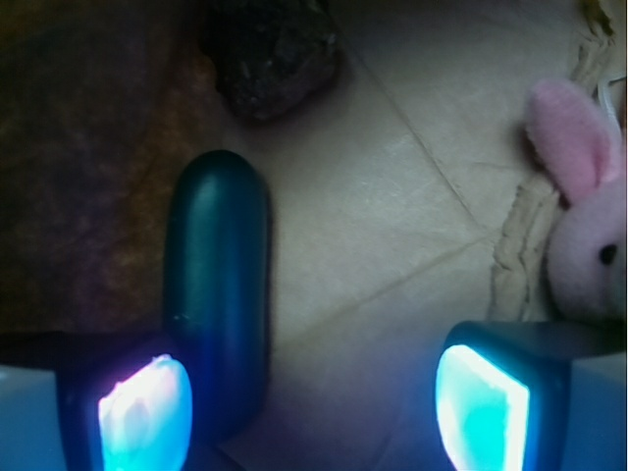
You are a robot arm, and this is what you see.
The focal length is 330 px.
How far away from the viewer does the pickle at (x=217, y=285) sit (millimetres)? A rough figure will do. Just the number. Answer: 80
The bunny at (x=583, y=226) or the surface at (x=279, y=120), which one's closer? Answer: bunny at (x=583, y=226)
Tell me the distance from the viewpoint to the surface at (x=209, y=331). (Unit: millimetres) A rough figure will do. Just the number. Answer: 79
